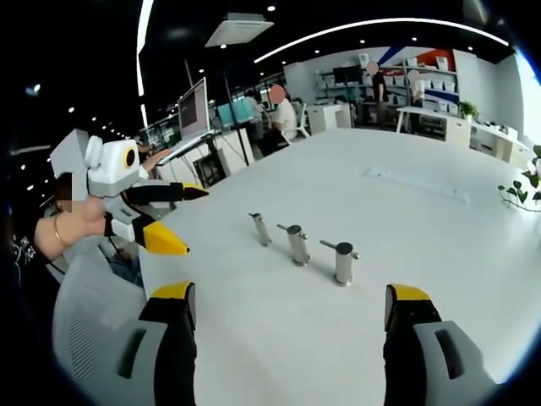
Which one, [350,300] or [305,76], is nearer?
[350,300]

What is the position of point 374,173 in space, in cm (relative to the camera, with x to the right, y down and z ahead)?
(24.9, -8.8, 43.4)

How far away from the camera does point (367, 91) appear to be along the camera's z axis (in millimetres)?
3950

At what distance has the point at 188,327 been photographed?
2.77 inches

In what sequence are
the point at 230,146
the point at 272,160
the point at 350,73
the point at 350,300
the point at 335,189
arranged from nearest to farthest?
the point at 350,300, the point at 335,189, the point at 272,160, the point at 230,146, the point at 350,73

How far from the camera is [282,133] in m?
2.397

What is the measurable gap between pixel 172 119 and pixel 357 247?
5687 millimetres

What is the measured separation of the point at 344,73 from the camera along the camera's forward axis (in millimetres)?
2820

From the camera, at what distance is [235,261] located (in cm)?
28.5

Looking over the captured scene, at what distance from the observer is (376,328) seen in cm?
14.6

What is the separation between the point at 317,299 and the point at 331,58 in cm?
626.1

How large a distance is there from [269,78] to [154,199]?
262.12 inches

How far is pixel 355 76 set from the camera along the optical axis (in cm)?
279.5

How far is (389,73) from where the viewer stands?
10.573ft

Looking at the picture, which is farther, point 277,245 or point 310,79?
point 310,79

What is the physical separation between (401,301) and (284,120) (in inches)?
100.71

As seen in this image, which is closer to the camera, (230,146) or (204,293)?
(204,293)

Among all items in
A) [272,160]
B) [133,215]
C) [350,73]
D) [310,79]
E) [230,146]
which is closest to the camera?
[133,215]

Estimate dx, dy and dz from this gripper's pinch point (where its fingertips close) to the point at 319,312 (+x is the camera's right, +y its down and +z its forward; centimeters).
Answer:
(4.1, 6.5, 6.0)

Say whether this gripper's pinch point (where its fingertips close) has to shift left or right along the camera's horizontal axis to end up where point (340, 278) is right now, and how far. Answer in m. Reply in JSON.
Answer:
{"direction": "right", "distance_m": 0.069}

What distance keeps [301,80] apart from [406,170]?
6345 millimetres

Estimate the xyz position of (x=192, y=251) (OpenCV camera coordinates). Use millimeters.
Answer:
(-182, 92, 326)

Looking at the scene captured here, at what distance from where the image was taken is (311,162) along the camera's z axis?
582 millimetres

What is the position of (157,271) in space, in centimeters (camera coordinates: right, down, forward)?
(-25.8, 13.4, 29.1)

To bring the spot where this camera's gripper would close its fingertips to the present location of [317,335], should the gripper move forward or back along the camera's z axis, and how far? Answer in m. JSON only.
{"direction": "forward", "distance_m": 0.035}

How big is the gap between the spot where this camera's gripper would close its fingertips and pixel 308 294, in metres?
0.104

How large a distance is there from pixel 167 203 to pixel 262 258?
0.566 ft
